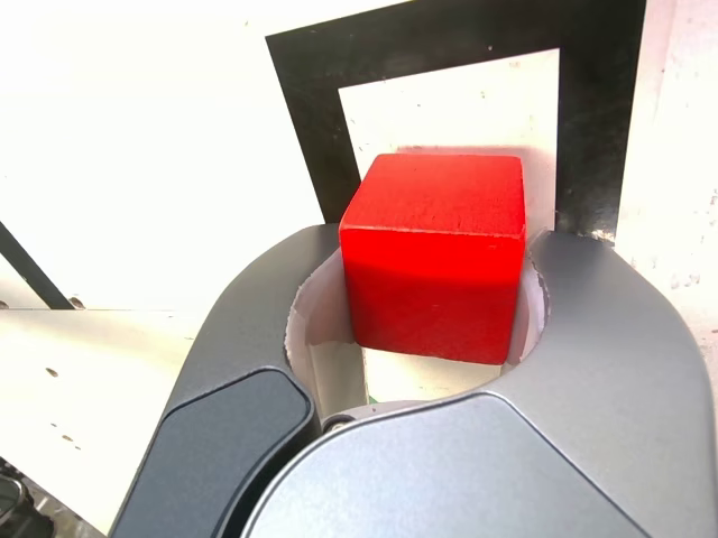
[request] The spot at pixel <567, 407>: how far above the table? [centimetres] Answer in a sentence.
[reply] Its height is 9.2 cm.
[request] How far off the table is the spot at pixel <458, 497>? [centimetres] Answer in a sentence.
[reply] Its height is 10.7 cm.
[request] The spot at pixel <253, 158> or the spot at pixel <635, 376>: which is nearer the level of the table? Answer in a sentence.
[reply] The spot at pixel <253, 158> is lower.
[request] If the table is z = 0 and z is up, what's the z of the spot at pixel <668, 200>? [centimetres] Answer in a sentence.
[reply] It's 0.0 cm up.
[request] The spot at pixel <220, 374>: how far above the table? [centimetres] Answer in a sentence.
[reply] It's 9.3 cm up.
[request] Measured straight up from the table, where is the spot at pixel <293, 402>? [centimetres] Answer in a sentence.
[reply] Its height is 9.6 cm.
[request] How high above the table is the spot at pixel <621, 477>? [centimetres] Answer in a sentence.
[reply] Its height is 10.1 cm.
